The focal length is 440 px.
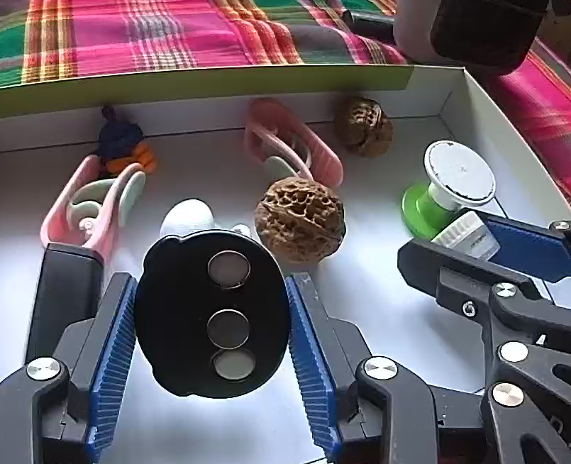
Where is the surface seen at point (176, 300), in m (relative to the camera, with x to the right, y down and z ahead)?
(-0.028, 0.018, 0.110)

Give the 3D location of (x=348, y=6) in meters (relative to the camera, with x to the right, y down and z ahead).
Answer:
(0.055, -0.173, 0.307)

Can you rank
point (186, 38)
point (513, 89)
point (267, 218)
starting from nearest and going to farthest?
point (267, 218) < point (186, 38) < point (513, 89)

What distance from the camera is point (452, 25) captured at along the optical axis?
23.7cm

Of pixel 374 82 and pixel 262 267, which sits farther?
pixel 374 82

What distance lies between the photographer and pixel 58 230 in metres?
0.127

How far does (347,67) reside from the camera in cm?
18.6

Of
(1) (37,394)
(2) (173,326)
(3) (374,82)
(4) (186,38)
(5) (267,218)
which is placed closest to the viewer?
(1) (37,394)

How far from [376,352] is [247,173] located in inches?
3.48

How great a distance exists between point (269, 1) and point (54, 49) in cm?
16.0

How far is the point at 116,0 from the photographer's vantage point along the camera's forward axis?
245 mm

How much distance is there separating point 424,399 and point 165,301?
68 millimetres

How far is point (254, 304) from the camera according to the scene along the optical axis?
0.113 m

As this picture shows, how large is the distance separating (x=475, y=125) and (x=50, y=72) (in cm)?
22.5

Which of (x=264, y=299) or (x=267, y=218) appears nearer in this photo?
(x=264, y=299)

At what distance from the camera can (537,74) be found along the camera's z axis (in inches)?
13.01

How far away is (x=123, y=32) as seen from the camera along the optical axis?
22.2 centimetres

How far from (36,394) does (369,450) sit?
62 millimetres

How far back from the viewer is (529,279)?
119mm

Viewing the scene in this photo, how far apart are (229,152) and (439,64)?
16.7 centimetres

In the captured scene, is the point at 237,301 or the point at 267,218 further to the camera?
the point at 267,218

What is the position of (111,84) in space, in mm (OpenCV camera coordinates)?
(-65, -55, 149)

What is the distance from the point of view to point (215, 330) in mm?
111
